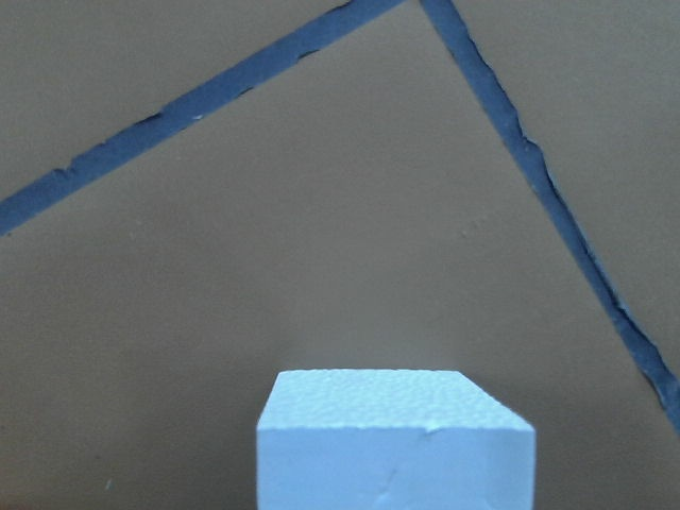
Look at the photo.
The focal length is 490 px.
1. camera to point (130, 107) distance pls
Answer in cm.
about 16.1 cm
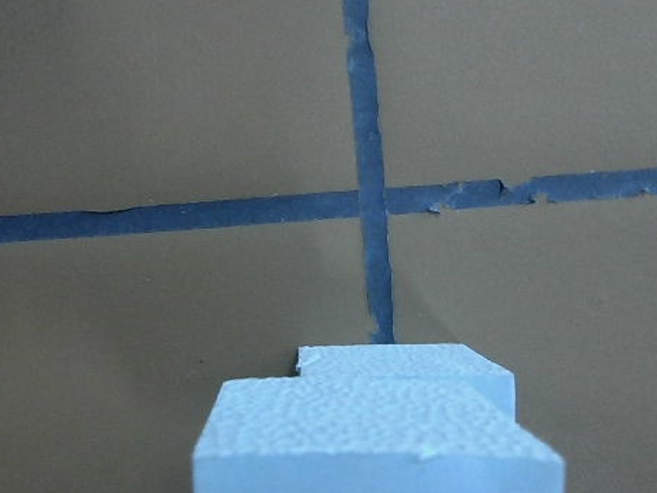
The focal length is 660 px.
2. camera to point (463, 257) distance pls
Answer in cm.
about 24.6 cm
